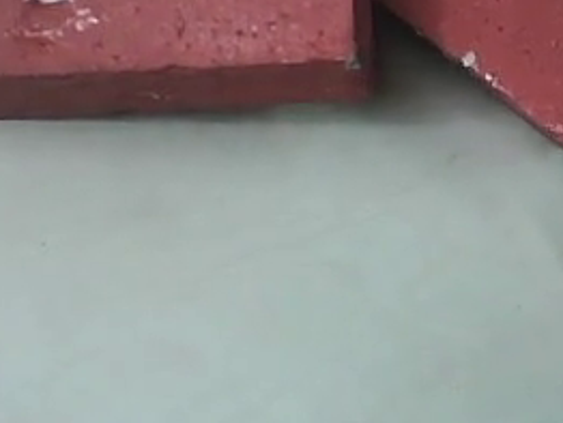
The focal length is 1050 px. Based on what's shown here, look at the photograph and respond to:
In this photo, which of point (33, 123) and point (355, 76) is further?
point (33, 123)

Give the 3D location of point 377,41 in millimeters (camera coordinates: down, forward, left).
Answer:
(-58, 362, -33)

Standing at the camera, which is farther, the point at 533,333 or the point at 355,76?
the point at 533,333

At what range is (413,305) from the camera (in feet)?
1.062

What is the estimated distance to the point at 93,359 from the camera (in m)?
0.296

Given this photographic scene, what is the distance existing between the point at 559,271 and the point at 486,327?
35 millimetres

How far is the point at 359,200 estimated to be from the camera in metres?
0.335

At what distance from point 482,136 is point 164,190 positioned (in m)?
0.110

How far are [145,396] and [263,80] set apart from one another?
0.093 m

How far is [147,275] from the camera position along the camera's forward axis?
1.016 feet

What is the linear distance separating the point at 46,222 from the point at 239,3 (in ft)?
0.300

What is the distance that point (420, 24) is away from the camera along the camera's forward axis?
328 millimetres

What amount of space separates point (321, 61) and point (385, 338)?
0.314ft

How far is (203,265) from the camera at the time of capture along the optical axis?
0.315 metres

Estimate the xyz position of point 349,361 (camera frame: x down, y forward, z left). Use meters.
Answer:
(0.045, 0.312, -0.020)

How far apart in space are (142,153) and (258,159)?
0.116 ft

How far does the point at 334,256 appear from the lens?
0.325 meters

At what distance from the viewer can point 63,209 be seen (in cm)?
31.3

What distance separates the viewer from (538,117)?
32.1cm

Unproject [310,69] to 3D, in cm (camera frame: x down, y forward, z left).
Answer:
(-3.6, 27.1, -0.8)
